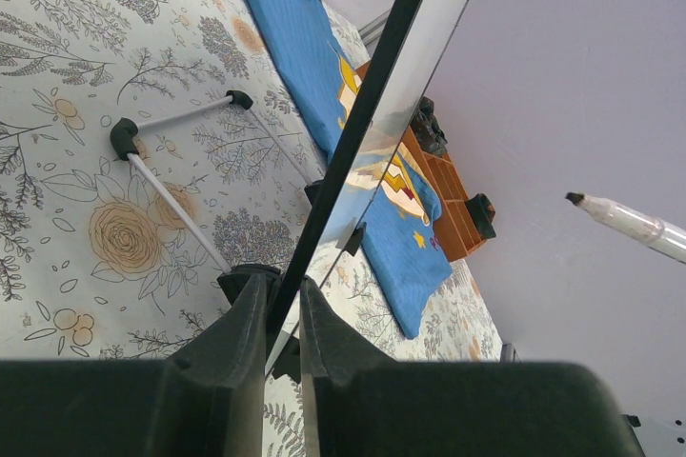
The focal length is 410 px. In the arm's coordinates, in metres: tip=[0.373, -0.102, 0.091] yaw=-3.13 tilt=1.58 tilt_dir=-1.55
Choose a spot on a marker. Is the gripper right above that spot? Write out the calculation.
Marker: pixel (658, 233)
Spot straight below the gripper: (151, 348)
Offset right in the picture ≈ 0.062 m
Offset up in the picture ≈ 0.004 m
Picture right, in the arm's axes = (cos(yaw), sin(yaw)) = (cos(-3.13), sin(-3.13)) = (-1.000, -0.012)
Picture up, in the arm's axes = (-sin(yaw), cos(yaw)) = (0.012, -1.000)
Move = offset right × picture right + offset up × picture up = 0.062 × (-1.000, -0.012) + 0.004 × (0.012, -1.000) = (-0.062, -0.005) m
Goal = tip + move = (0.373, -0.102) + (-0.062, -0.005) = (0.311, -0.107) m
Length of the move = √((-0.062)² + (-0.005)²) = 0.062 m
Lined up (within 0.02 m)? 0.062 ≥ 0.02, so no
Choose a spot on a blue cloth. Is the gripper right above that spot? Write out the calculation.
Blue cloth: pixel (409, 262)
Spot straight below the gripper: (151, 348)
Offset right in the picture ≈ 0.292 m
Offset up in the picture ≈ 0.207 m
Picture right, in the arm's axes = (cos(yaw), sin(yaw)) = (cos(-3.13), sin(-3.13)) = (-1.000, -0.012)
Picture up, in the arm's axes = (-sin(yaw), cos(yaw)) = (0.012, -1.000)
Move = offset right × picture right + offset up × picture up = 0.292 × (-1.000, -0.012) + 0.207 × (0.012, -1.000) = (-0.290, -0.211) m
Goal = tip + move = (0.373, -0.102) + (-0.290, -0.211) = (0.083, -0.313) m
Length of the move = √((-0.290)² + (-0.211)²) = 0.359 m
Lined up (within 0.02 m)? 0.359 ≥ 0.02, so no
